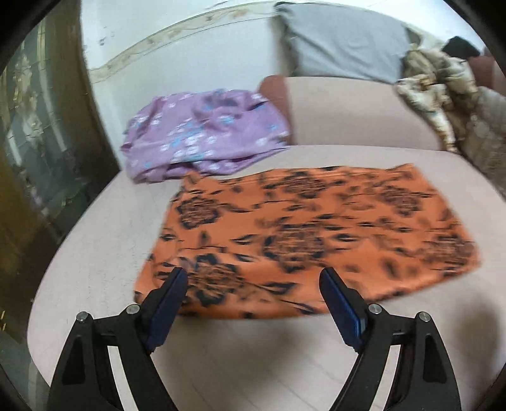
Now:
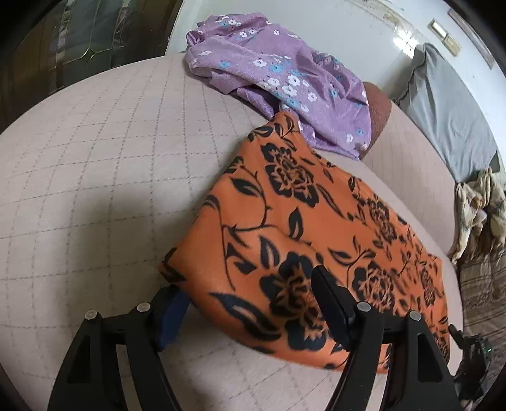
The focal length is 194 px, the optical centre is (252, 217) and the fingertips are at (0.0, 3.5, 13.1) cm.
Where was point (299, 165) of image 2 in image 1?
[207, 200]
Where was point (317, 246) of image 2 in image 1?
[221, 243]
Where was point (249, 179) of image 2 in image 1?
[169, 232]
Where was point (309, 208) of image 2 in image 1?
[214, 224]
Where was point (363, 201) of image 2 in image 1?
[273, 185]
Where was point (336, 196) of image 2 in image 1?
[241, 200]
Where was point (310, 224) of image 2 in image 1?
[214, 233]
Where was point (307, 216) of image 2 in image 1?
[212, 229]
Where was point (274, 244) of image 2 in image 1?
[186, 257]
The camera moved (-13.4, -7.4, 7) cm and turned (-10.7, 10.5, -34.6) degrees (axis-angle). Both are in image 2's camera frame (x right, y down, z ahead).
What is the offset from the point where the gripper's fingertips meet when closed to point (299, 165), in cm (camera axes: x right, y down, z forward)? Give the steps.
Match in image 1: (207, 200)
Lens distortion: small
Corrected for the turn = (207, 200) rotated by (10.7, -10.5, 34.6) degrees = (198, 126)
Parallax in x = 198 − 299 = -101 px
Pixels from centre = 198 − 252 = -54 px
Depth = (focal length × move right − pixels from centre × move ahead) ÷ parallax = (194 × (-13.4) − (-54) × 7) ÷ (-101) = (-2599.6 − (-378)) ÷ (-101) = -2221.6 ÷ (-101) = 22.0 cm
Right of the camera ≈ 5.6 cm
Down from the camera ≈ -6.3 cm
From the fingertips = (right, down, depth) − fingertips = (5.6, -6.3, 22.0) − (0.0, 3.5, 13.1) = (5.6, -9.8, 8.9) cm
Between the fingers? no
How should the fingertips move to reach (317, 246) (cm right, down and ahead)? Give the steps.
Match in image 1: (221, 243)
Lens distortion: small
Corrected for the turn = (221, 243) rotated by (10.7, -10.5, 34.6) degrees = (186, 175)
Parallax in x = 186 − 317 = -131 px
Pixels from centre = 186 − 252 = -66 px
Depth = (focal length × move right − pixels from centre × move ahead) ÷ parallax = (194 × (-13.4) − (-66) × 7) ÷ (-131) = (-2599.6 − (-462)) ÷ (-131) = -2137.6 ÷ (-131) = 16.3 cm
Right of the camera ≈ 5.8 cm
Down from the camera ≈ 2.5 cm
From the fingertips = (right, down, depth) − fingertips = (5.8, 2.5, 16.3) − (0.0, 3.5, 13.1) = (5.8, -1.0, 3.2) cm
Between the fingers? no
